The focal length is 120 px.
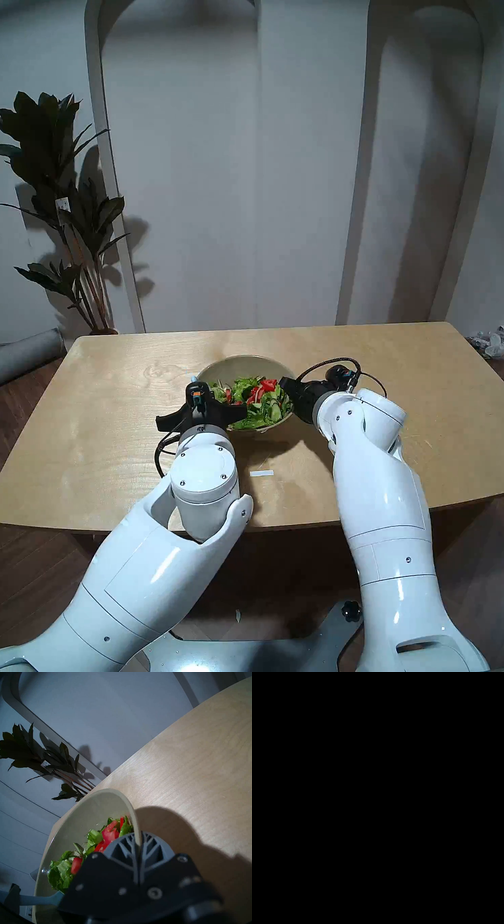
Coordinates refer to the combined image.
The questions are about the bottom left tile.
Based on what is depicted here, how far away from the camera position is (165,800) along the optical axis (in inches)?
8.35

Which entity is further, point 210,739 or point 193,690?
point 193,690

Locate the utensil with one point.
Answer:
[42,899]

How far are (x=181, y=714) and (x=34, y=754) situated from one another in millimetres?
1525

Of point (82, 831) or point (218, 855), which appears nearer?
point (218, 855)

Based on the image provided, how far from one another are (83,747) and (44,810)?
4.447 feet

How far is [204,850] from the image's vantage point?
0.424ft

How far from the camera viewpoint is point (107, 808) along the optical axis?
187 mm

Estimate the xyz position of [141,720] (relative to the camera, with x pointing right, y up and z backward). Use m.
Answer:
(0.159, 0.827, -1.240)

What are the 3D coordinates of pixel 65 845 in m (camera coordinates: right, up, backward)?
(-0.109, -0.085, -0.217)

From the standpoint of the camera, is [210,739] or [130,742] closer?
[210,739]

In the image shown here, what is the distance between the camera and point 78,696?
3.602 feet

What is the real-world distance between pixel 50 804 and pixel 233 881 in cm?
229.9

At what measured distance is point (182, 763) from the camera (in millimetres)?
229

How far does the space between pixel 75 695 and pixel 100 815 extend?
4.755 feet

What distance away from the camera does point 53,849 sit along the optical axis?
211mm

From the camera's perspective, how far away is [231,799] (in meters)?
0.134

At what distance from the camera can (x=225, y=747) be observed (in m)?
0.175
